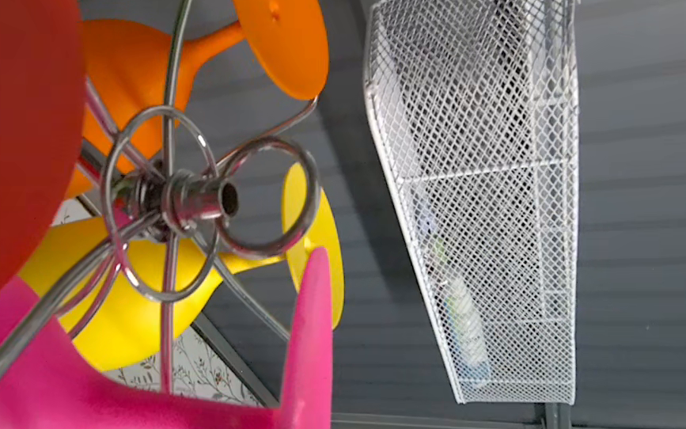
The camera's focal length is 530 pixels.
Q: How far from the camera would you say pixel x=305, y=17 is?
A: around 23.8 centimetres
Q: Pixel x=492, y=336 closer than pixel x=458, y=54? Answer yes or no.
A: no
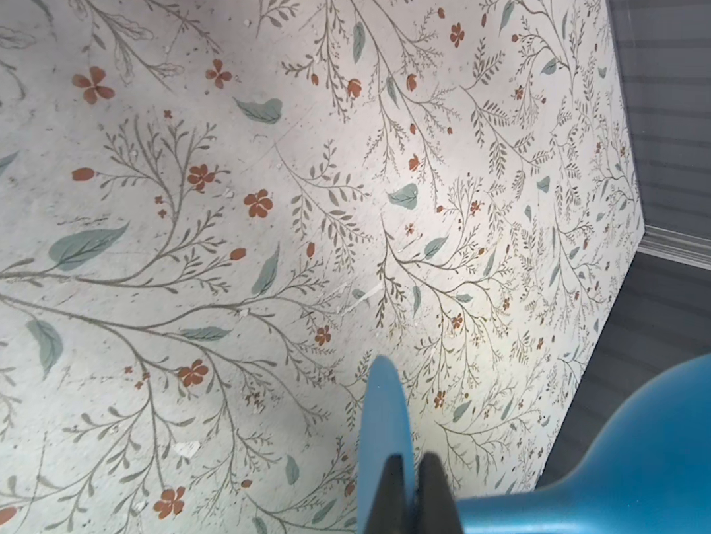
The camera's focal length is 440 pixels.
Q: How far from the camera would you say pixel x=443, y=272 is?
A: around 39.8 centimetres
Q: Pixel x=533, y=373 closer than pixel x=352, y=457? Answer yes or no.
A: no
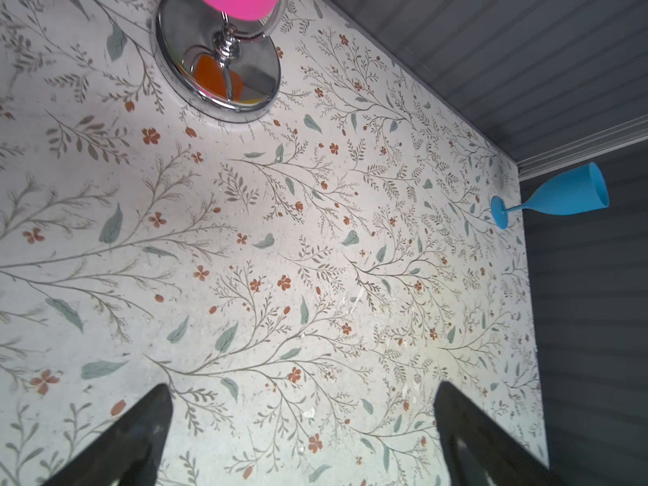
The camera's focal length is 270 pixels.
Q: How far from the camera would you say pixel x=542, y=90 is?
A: around 62.2 centimetres
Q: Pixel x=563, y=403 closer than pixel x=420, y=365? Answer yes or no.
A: no
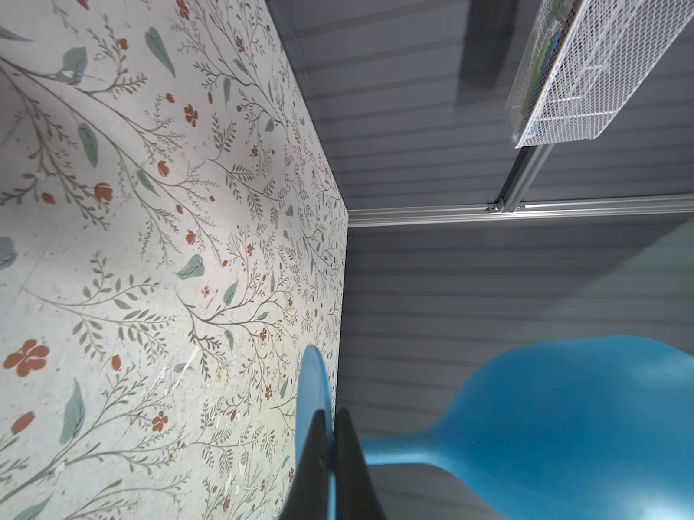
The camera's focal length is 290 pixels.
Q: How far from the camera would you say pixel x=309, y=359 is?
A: around 12.1 centimetres
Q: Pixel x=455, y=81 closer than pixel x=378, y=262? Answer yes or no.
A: yes
